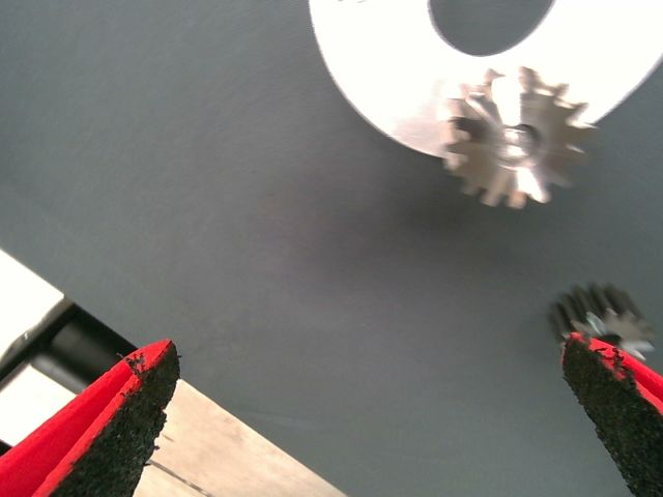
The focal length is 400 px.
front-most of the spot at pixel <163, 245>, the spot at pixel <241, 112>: The spot at pixel <241, 112>.
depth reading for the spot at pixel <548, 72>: 5.9 in.
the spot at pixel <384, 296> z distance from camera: 9.0 in.
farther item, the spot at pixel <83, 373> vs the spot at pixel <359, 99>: The spot at pixel <83, 373>.
